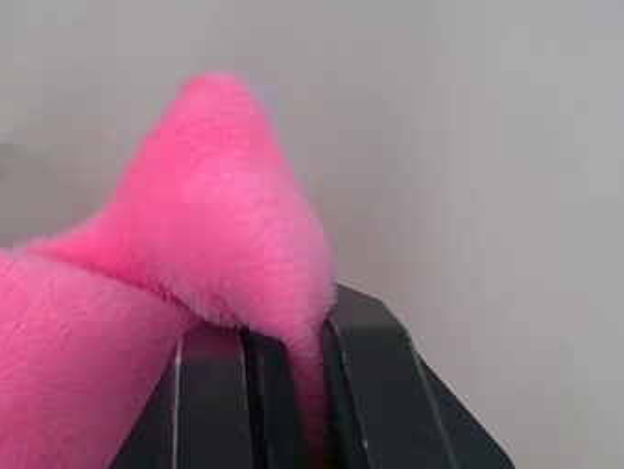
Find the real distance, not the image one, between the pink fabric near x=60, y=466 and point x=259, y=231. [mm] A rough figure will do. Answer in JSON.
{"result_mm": 36}
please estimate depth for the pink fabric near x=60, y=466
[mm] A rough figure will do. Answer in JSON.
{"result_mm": 81}
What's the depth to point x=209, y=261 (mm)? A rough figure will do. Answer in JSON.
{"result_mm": 82}
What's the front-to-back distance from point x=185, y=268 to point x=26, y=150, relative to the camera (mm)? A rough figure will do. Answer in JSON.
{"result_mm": 65}
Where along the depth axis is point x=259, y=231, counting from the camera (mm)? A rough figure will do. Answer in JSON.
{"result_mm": 80}
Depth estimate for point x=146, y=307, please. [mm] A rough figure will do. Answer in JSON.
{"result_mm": 90}
